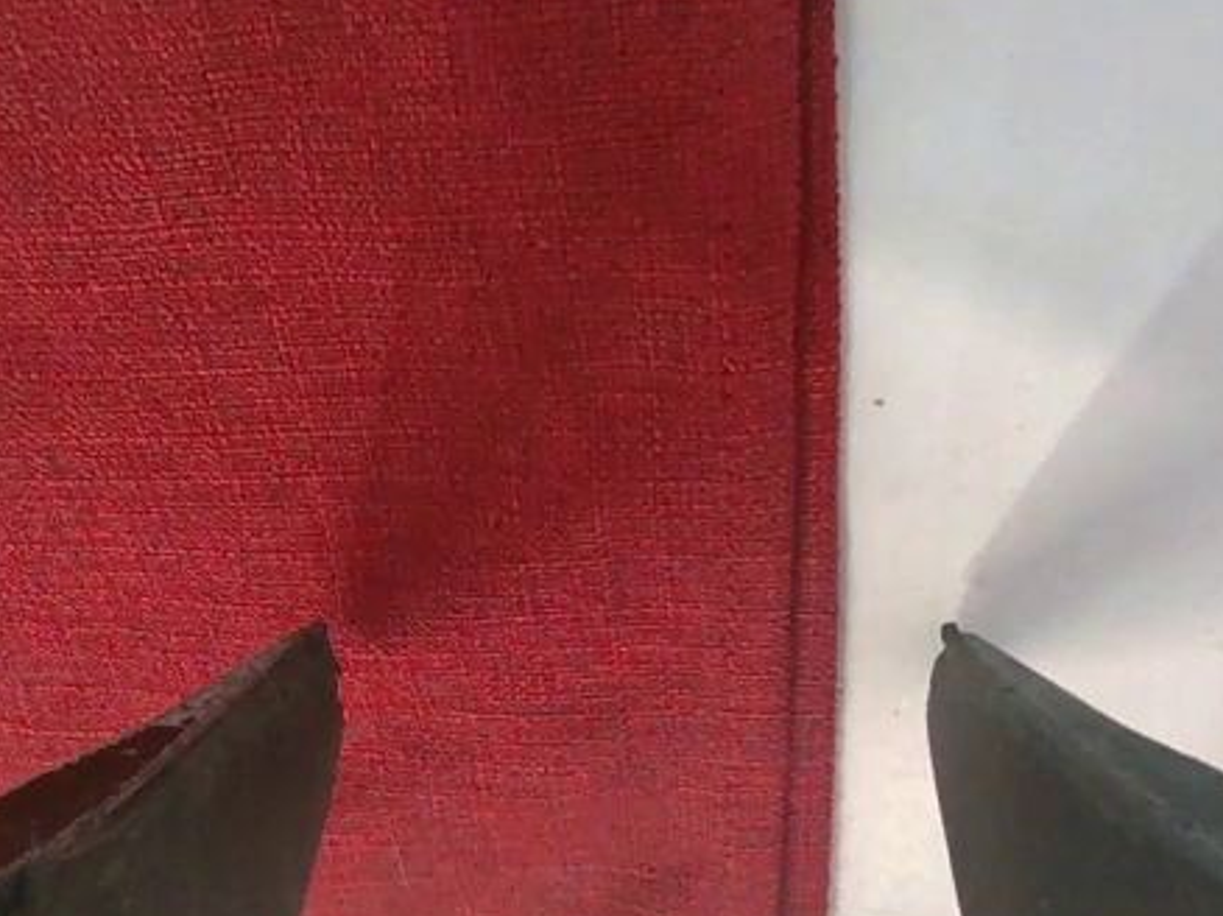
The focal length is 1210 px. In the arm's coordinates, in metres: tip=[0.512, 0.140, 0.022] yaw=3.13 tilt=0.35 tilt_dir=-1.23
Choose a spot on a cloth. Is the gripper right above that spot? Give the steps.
Cloth: pixel (143, 227)
Spot straight below the gripper: (637, 614)
Offset right in the image ≈ -0.054 m
Offset up in the image ≈ 0.049 m
Image right, in the arm's axes = (cos(yaw), sin(yaw)) = (cos(3.13), sin(3.13)) = (-1.000, 0.012)
Image up, in the arm's axes = (-sin(yaw), cos(yaw)) = (-0.012, -1.000)
Move = offset right × image right + offset up × image up = -0.054 × (-1.000, 0.012) + 0.049 × (-0.012, -1.000) = (0.053, -0.050) m
New position = tip + move = (0.512, 0.140) + (0.053, -0.050) = (0.565, 0.090) m
Distance to move = √(0.053² + (-0.050)²) = 0.073 m
Lined up (within 0.02 m)? 0.073 ≥ 0.02, so no
